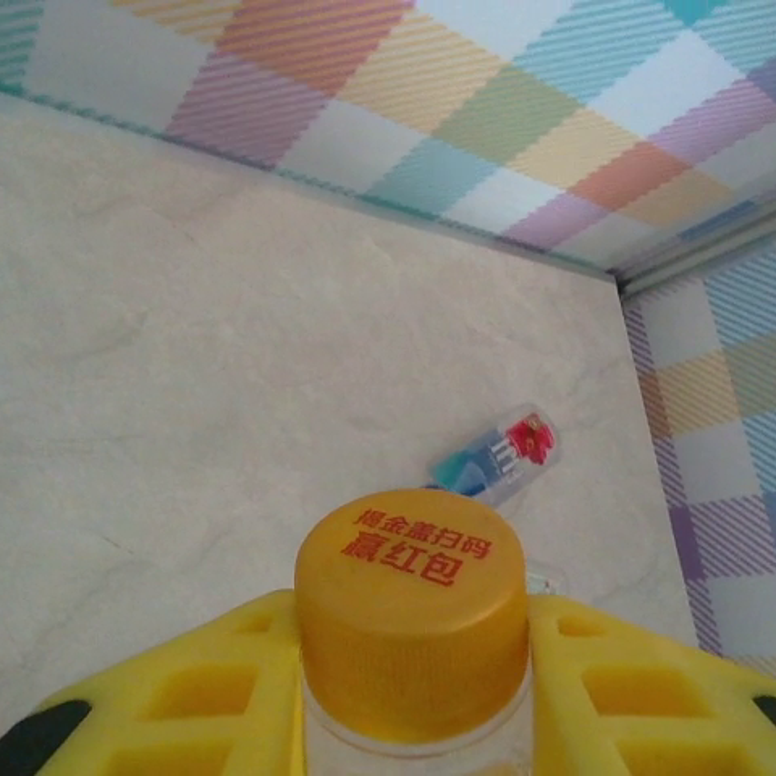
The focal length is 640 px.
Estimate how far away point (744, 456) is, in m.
0.73
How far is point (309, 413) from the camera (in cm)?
44.7
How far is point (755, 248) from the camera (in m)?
0.72
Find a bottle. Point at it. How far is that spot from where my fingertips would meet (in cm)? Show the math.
Where the fingertips would meet: pixel (419, 630), depth ~ 9.3 cm
Bottle: pixel (411, 594), depth ~ 7.4 cm
Ahead = object depth - fingertip depth = 7.4 - 9.3 = -1.9 cm
Right of the fingertips ~ -0.1 cm
Down from the fingertips ~ -1.2 cm
Total distance = sqrt(ahead**2 + right**2 + down**2) = sqrt((-1.9)**2 + (-0.1)**2 + (-1.2)**2) = 2.2 cm
